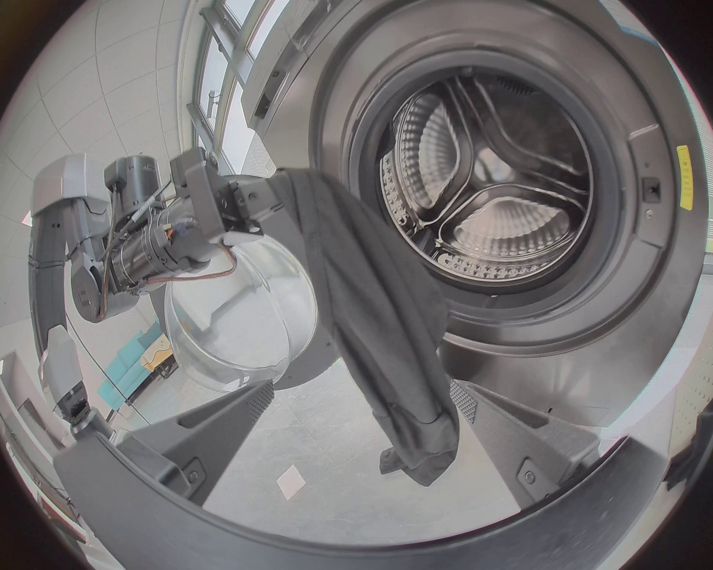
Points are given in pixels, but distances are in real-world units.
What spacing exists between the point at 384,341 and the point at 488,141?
1.430ft

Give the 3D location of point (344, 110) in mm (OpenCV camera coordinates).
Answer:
(-16, -213, 186)

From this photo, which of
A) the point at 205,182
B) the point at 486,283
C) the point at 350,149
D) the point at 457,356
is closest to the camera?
the point at 205,182

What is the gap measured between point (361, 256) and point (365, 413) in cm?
54.5

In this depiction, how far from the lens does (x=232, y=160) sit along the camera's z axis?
1.70 m

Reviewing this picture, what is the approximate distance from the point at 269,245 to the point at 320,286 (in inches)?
7.19

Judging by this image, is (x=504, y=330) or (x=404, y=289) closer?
(x=404, y=289)

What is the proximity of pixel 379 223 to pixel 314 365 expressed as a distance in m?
0.33

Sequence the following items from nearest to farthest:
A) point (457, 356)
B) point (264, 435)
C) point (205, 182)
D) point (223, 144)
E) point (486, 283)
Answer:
point (205, 182)
point (486, 283)
point (457, 356)
point (264, 435)
point (223, 144)

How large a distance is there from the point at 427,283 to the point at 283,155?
320mm

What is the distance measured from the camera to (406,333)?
0.18 m

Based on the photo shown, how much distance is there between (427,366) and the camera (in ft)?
0.62

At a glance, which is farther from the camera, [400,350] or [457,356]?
[457,356]

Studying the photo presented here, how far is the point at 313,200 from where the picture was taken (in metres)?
0.14

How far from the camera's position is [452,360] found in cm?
34.8

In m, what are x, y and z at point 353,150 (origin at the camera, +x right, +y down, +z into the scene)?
(-0.005, -0.170, 0.214)

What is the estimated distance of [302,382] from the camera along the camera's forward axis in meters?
0.39

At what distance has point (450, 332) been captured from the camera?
313mm

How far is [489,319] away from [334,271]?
0.23 metres

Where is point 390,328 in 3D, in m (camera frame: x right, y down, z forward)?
(0.029, 0.038, 0.166)

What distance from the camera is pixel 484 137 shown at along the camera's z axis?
0.941 feet

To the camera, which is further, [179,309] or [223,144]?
[223,144]

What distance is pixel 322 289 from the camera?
0.15 m
